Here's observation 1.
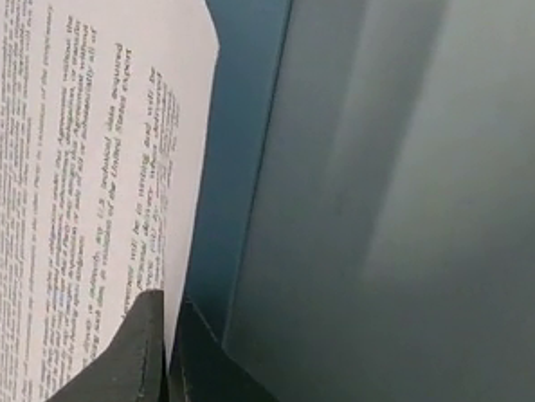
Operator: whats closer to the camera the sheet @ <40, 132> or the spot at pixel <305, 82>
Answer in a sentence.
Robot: Depth-wise, of the sheet @ <40, 132> and the spot at pixel <305, 82>, the nearer is the spot at pixel <305, 82>.
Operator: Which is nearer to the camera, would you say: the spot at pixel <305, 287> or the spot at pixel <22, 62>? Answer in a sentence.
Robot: Of the spot at pixel <22, 62> and the spot at pixel <305, 287>, the one nearer the lens is the spot at pixel <305, 287>.
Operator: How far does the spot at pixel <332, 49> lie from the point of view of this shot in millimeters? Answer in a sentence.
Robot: From the lens, the spot at pixel <332, 49> is about 104mm away.
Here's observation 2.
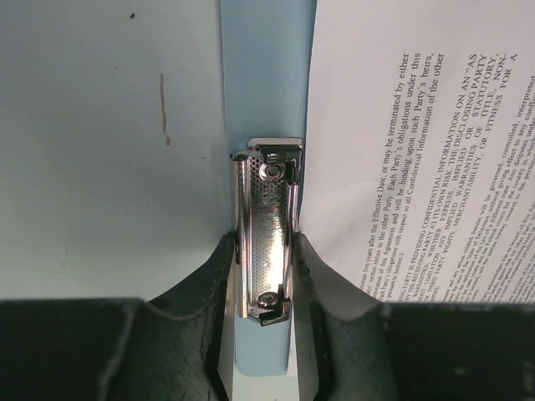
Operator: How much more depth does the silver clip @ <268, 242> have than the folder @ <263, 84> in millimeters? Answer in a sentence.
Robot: With the folder @ <263, 84> set to zero depth, the silver clip @ <268, 242> sits at 32mm.
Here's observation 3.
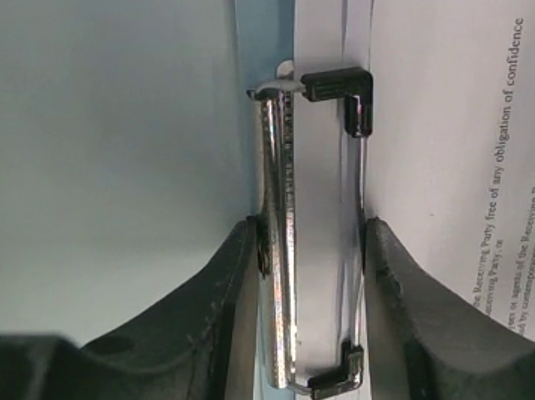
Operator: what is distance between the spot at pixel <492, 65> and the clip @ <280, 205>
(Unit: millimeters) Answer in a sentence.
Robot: Taking depth into account, the spot at pixel <492, 65> and the clip @ <280, 205> are 60mm apart.
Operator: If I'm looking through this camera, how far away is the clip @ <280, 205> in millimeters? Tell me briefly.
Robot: The camera is separated from the clip @ <280, 205> by 136mm.
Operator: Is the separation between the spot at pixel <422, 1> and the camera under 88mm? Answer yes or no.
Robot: no
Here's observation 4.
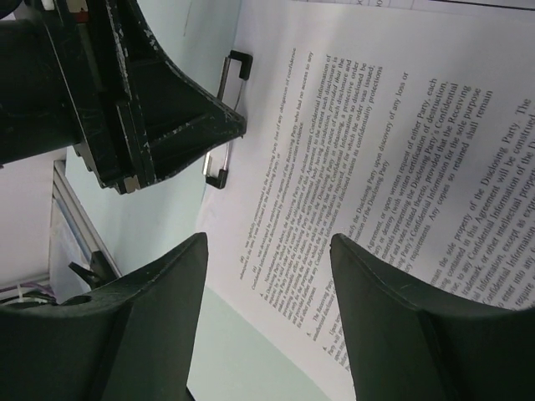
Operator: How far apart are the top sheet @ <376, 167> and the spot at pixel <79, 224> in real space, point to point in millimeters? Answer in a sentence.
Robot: The distance of the top sheet @ <376, 167> from the spot at pixel <79, 224> is about 460mm.
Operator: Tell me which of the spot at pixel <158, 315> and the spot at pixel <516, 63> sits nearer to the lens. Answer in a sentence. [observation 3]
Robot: Weighing the spot at pixel <158, 315> against the spot at pixel <516, 63> for camera distance, the nearer is the spot at pixel <158, 315>.
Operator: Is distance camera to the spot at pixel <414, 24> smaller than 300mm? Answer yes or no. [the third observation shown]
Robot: yes
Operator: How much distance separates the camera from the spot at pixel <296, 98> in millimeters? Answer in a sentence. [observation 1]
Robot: Relative to the camera, the spot at pixel <296, 98> sits at a depth of 111mm.
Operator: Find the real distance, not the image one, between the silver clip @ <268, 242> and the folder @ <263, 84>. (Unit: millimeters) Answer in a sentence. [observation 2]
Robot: The 3D distance between the silver clip @ <268, 242> and the folder @ <263, 84> comes to 68mm.
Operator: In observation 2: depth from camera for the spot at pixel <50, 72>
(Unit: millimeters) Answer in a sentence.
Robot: Looking through the camera, the spot at pixel <50, 72> is about 98mm away.
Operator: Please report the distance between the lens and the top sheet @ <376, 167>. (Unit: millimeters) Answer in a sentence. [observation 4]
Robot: The image puts the top sheet @ <376, 167> at a depth of 172mm.
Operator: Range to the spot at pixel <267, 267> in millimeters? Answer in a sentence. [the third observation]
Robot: In camera coordinates, the spot at pixel <267, 267> has a depth of 147mm.
